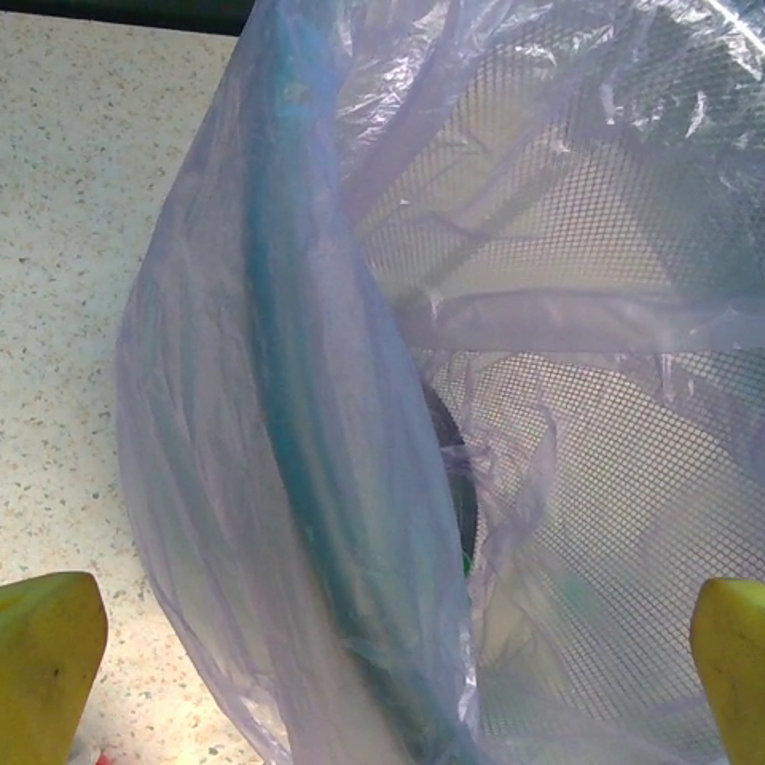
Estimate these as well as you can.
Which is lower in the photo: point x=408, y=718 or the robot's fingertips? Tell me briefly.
In the photo, point x=408, y=718 appears lower than the robot's fingertips.
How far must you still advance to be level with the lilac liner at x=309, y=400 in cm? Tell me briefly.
Close to 0.6 centimetres.
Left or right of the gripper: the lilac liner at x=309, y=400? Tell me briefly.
For the lilac liner at x=309, y=400, it's left.
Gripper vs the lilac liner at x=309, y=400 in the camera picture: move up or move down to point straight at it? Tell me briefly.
Up, as the camera sees it.
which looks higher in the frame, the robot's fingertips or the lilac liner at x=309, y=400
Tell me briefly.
In the frame, the lilac liner at x=309, y=400 appears higher than the robot's fingertips.
